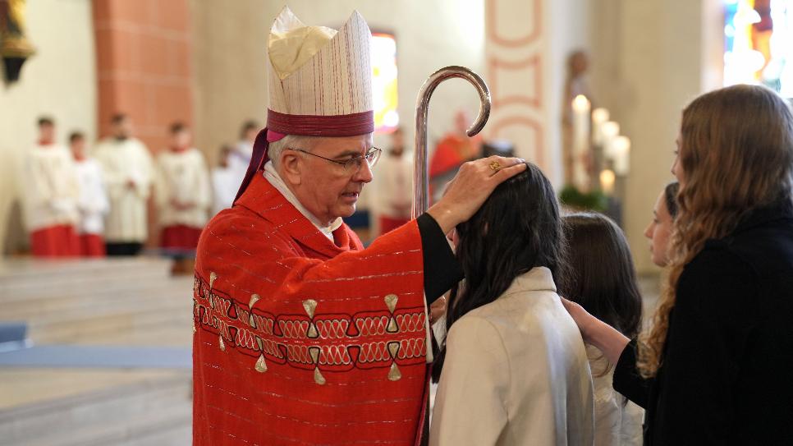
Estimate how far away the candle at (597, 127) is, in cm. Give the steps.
Opposite edges: (600, 107), (600, 144)
True span ≈ 37.3 cm
Span in pixels = 144 − 107 = 37 px
Focal length ≈ 980 px
Distance = focal length × true span / span in pixels = 980 × 37.3 / 37 = 987.9 cm
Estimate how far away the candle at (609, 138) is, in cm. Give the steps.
Opposite edges: (608, 120), (611, 154)
True span ≈ 34.0 cm
Span in pixels = √((611 − 608)² + (154 − 120)²) = 34 px
Distance = focal length × true span / span in pixels = 980 × 34.0 / 34 = 980.0 cm
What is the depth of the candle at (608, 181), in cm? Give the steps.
Opposite edges: (608, 169), (607, 194)
True span ≈ 22.5 cm
Span in pixels = √((608 − 607)² + (194 − 169)²) = 25 px
Distance = focal length × true span / span in pixels = 980 × 22.5 / 25 = 882.0 cm
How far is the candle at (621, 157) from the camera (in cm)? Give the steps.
Opposite edges: (621, 135), (621, 175)
True span ≈ 39.0 cm
Span in pixels = 175 − 135 = 40 px
Distance = focal length × true span / span in pixels = 980 × 39.0 / 40 = 955.5 cm
